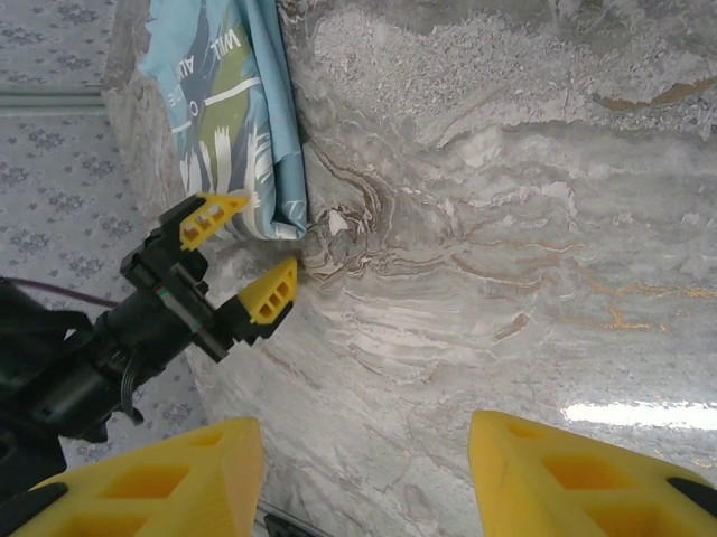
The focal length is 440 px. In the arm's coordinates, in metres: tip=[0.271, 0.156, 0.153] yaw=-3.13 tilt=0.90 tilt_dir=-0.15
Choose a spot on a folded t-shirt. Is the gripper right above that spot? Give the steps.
Folded t-shirt: pixel (223, 101)
Going straight down, the gripper lands at: (631, 285)
Gap right in the picture ≈ -0.286 m
Gap up in the picture ≈ 0.085 m
Picture right, in the arm's axes = (cos(yaw), sin(yaw)) = (cos(-3.13), sin(-3.13)) = (-1.000, -0.012)
Picture up, in the arm's axes = (-sin(yaw), cos(yaw)) = (0.012, -1.000)
Move = gap right × picture right + gap up × picture up = -0.286 × (-1.000, -0.012) + 0.085 × (0.012, -1.000) = (0.287, -0.082) m
Target = tip + move = (0.271, 0.156) + (0.287, -0.082) = (0.558, 0.074) m
Distance to move = √(0.287² + (-0.082)²) = 0.298 m
Lined up (within 0.02 m)? 0.298 ≥ 0.02, so no
